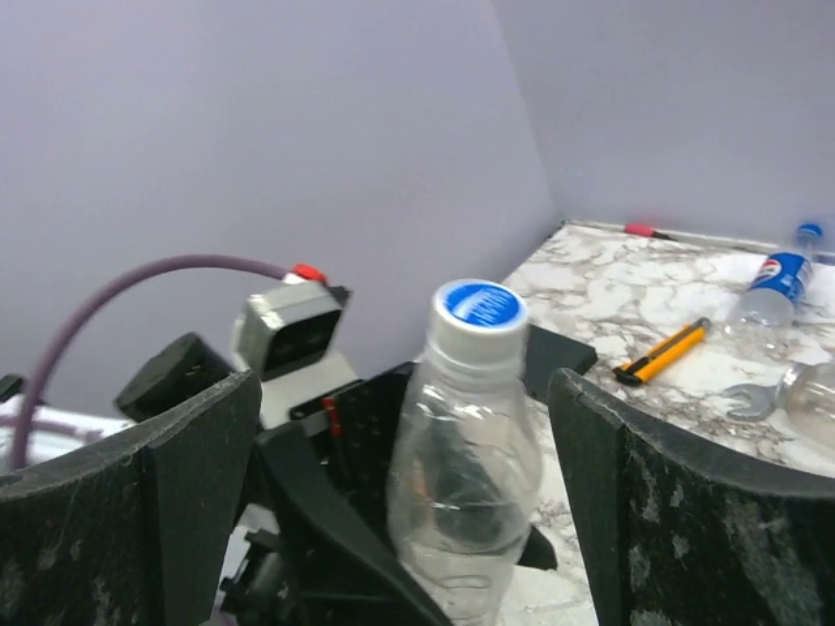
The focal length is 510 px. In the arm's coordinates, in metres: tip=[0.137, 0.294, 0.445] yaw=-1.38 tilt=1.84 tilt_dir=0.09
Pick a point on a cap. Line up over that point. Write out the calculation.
Cap: at (476, 338)
Spot straight below the gripper: (469, 501)
Offset right in the picture: about 0.023 m
Offset up in the picture: about 0.014 m
Picture right, in the arm's axes = (cos(yaw), sin(yaw)) = (cos(-1.38), sin(-1.38)) = (0.190, -0.982)
Picture up, in the arm's axes = (-sin(yaw), cos(yaw)) = (0.982, 0.190)
Move = offset right * picture right + offset up * picture up = 0.023 * (0.190, -0.982) + 0.014 * (0.982, 0.190) = (0.018, -0.020) m
Goal = tip + move = (0.137, 0.294) + (0.018, -0.020) = (0.155, 0.274) m
Distance to move = sqrt(0.018^2 + (-0.020)^2) = 0.027 m
Lined up before moving (within 0.02 m)? 0.027 >= 0.02, so no
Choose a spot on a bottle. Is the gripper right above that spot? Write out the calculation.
Bottle: at (465, 476)
Spot straight below the gripper: (469, 501)
Offset right in the picture: about 0.002 m
Offset up in the picture: about 0.004 m
Picture right, in the arm's axes = (cos(yaw), sin(yaw)) = (cos(-1.38), sin(-1.38)) = (0.190, -0.982)
Picture up, in the arm's axes = (-sin(yaw), cos(yaw)) = (0.982, 0.190)
Move = offset right * picture right + offset up * picture up = 0.002 * (0.190, -0.982) + 0.004 * (0.982, 0.190) = (0.004, -0.001) m
Goal = tip + move = (0.137, 0.294) + (0.004, -0.001) = (0.141, 0.293) m
Distance to move = sqrt(0.004^2 + (-0.001)^2) = 0.004 m
Lined up (within 0.02 m)? 0.004 < 0.02, so yes
